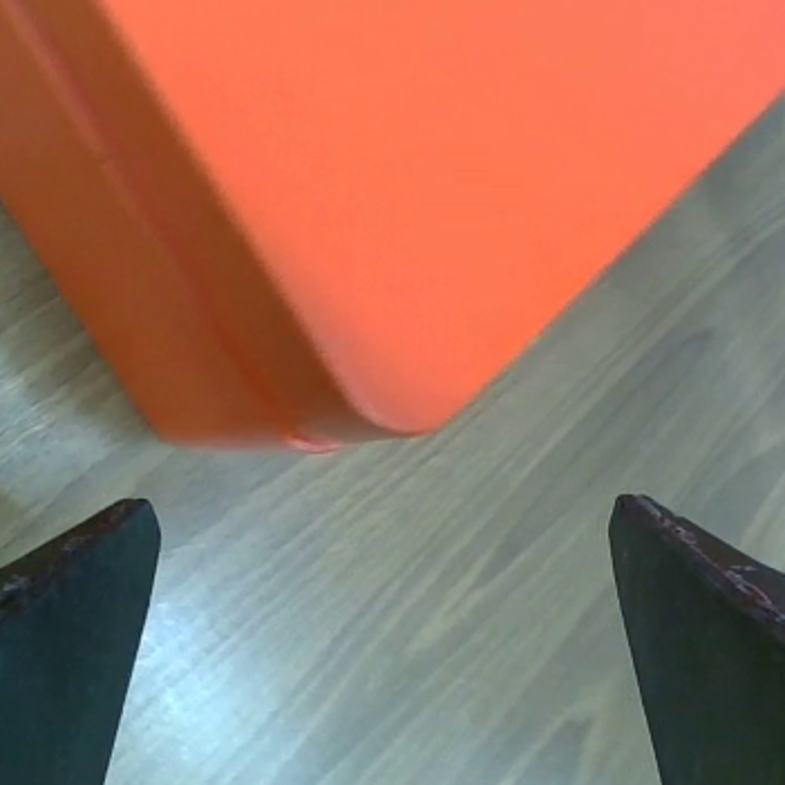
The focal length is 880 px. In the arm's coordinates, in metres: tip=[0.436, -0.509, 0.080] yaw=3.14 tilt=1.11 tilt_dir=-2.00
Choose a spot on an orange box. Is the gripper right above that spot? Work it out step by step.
Orange box: at (316, 128)
Going straight down, the gripper lands at: (201, 509)
Offset right in the picture ≈ -0.021 m (as if seen from straight overhead; perspective puts the point's pixel right of the landing spot)
Offset up in the picture ≈ 0.059 m
Picture right, in the arm's axes = (cos(yaw), sin(yaw)) = (cos(3.14), sin(3.14)) = (-1.000, 0.002)
Picture up, in the arm's axes = (-sin(yaw), cos(yaw)) = (-0.002, -1.000)
Move = offset right · picture right + offset up · picture up = -0.021 · (-1.000, 0.002) + 0.059 · (-0.002, -1.000) = (0.021, -0.059) m
Target = tip + move = (0.436, -0.509) + (0.021, -0.059) = (0.457, -0.568) m
Distance to move = √(0.021² + (-0.059)²) = 0.063 m
Lined up (within 0.02 m)? 0.063 ≥ 0.02, so no
